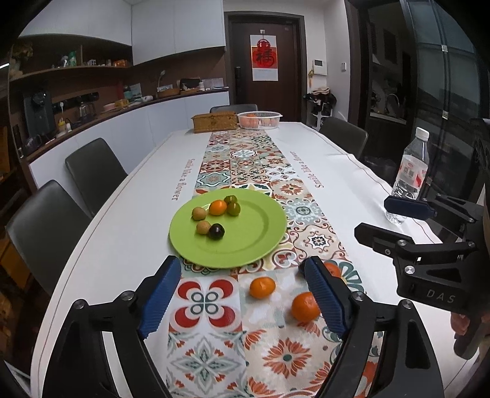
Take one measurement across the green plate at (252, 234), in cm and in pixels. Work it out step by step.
Physical span: about 21.2 cm
Edges: (169, 228), (285, 228)
Span in pixels = 285 - 169 = 116 px
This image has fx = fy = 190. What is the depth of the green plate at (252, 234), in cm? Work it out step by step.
Distance = focal length * physical span / span in pixels = 190 * 21.2 / 116 = 34.7 cm
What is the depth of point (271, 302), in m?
0.233
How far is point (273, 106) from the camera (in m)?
2.196
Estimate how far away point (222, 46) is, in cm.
137.9
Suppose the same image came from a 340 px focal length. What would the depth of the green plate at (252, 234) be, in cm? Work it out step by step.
Distance = focal length * physical span / span in pixels = 340 * 21.2 / 116 = 62.1 cm
